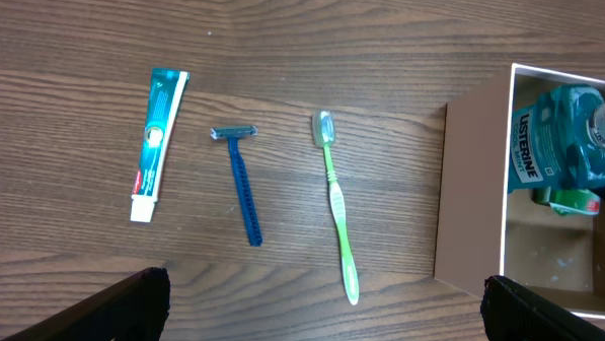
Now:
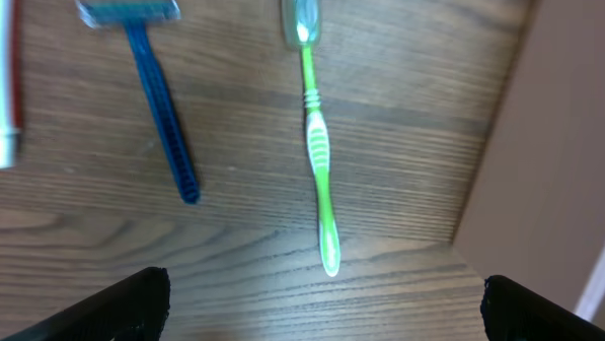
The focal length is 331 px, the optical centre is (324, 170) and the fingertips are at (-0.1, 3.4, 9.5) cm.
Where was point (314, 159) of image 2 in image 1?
[336, 214]
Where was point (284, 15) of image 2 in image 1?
[314, 130]
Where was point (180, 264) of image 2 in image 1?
[244, 298]
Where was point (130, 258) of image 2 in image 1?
[208, 294]
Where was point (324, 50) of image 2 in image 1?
[337, 148]
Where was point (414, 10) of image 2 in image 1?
[386, 124]
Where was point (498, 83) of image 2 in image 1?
[440, 162]
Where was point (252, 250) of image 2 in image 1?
[295, 285]
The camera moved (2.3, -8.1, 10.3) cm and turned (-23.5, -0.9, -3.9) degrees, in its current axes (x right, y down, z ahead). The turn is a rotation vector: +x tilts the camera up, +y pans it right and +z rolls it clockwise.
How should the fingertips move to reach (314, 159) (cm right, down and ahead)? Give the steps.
Same point in image 1: (336, 214)
Lens distortion: small
Without the rotation = (336, 214) rotated by (23.5, 0.9, 3.9) degrees = (343, 77)
Shift in y = 77 - 159 = -82 px
Pixels from centre = 77 - 170 = -93 px
Depth = (focal length · move down - pixels from centre · move ahead) / shift = (331 · (-8.1) - (-93) · 10.3) / (-82) = (-2681.1 - (-957.9)) / (-82) = -1723.2 / (-82) = 21.0 cm
Right of the camera = (x - centre x) · depth / focal length = (314 - 324) · 21.0 / 331 = -0.6 cm
Down from the camera = (y - centre y) · depth / focal length = (159 - 170) · 21.0 / 331 = -0.7 cm
From the fingertips = (right, down, depth) - fingertips = (-0.6, -0.7, 21.0) - (-0.1, 3.4, 9.5) = (-0.5, -4.1, 11.5) cm
If I closed now, would that point be between the fingertips? no
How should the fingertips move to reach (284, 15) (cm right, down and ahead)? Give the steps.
Same point in image 1: (314, 130)
Lens distortion: small
Without the rotation = (314, 130) rotated by (23.5, 0.9, 3.9) degrees = (326, -25)
Shift in x = 326 - 284 = 42 px
Pixels from centre = 326 - 324 = 2 px
Depth = (focal length · move right - pixels from centre · move ahead) / shift = (331 · 2.3 - 2 · 10.3) / 42 = (761.3 - 20.6) / 42 = 740.7 / 42 = 17.6 cm
Right of the camera = (x - centre x) · depth / focal length = (284 - 324) · 17.6 / 331 = -2.1 cm
Down from the camera = (y - centre y) · depth / focal length = (15 - 170) · 17.6 / 331 = -8.2 cm
From the fingertips = (right, down, depth) - fingertips = (-2.1, -8.2, 17.6) - (-0.1, 3.4, 9.5) = (-2.0, -11.6, 8.1) cm
If I closed now, would that point be between the fingertips? no
